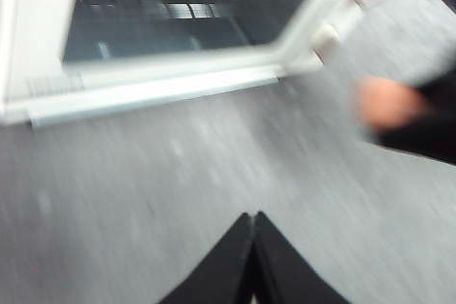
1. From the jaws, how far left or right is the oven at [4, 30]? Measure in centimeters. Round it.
Left: 15 centimeters
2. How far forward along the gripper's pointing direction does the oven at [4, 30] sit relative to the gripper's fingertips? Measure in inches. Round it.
6 inches
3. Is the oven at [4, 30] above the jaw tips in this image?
Yes
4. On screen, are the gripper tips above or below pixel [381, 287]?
Above
